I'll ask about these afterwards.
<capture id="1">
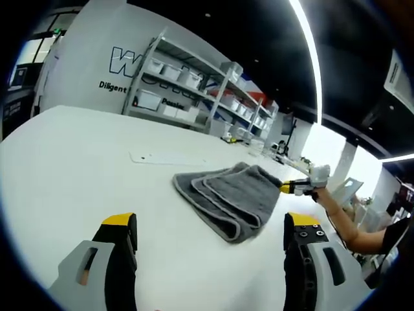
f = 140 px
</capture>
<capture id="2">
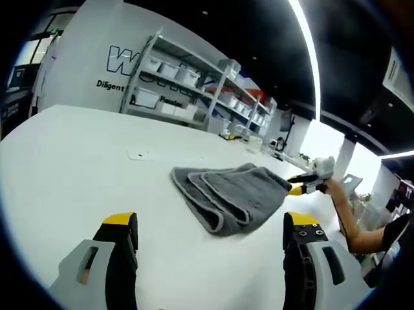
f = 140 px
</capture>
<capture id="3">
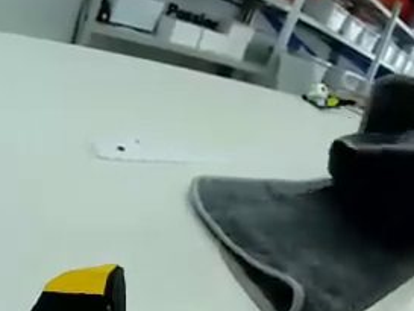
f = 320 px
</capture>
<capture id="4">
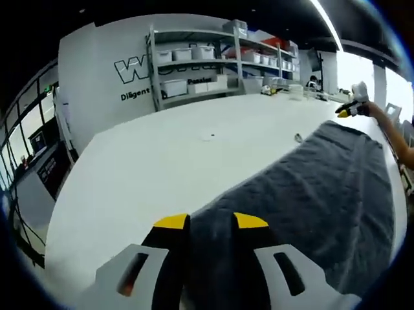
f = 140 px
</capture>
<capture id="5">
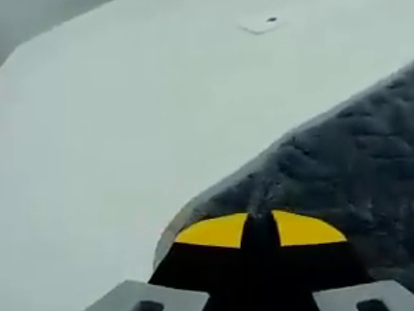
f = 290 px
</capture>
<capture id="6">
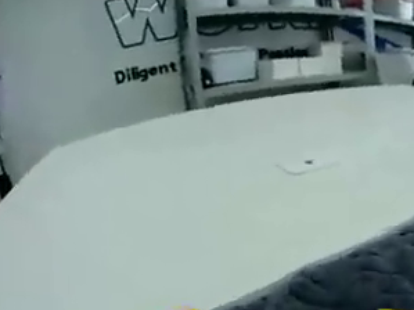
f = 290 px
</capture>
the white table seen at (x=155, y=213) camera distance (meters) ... 0.3
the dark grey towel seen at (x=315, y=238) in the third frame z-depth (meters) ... 0.3
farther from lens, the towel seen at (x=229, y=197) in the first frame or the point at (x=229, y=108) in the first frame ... point at (x=229, y=108) in the first frame
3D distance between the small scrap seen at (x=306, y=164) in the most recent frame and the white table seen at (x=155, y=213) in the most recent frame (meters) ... 0.2
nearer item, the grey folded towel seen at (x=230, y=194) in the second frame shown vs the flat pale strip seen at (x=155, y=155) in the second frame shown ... grey folded towel
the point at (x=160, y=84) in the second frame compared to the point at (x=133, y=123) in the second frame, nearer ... point at (x=133, y=123) in the second frame
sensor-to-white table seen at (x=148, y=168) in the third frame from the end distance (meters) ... 0.3
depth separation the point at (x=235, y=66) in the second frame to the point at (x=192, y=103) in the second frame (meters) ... 0.4
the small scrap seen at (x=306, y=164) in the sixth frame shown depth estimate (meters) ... 0.3
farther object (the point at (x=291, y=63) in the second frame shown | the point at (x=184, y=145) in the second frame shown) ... point at (x=291, y=63) in the second frame shown
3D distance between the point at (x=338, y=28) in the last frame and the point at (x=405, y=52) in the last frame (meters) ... 0.8
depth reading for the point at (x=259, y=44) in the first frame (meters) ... 2.0
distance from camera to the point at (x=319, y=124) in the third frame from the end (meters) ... 0.4
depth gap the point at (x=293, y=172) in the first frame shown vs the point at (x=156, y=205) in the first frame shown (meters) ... 1.0
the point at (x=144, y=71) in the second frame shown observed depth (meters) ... 1.5
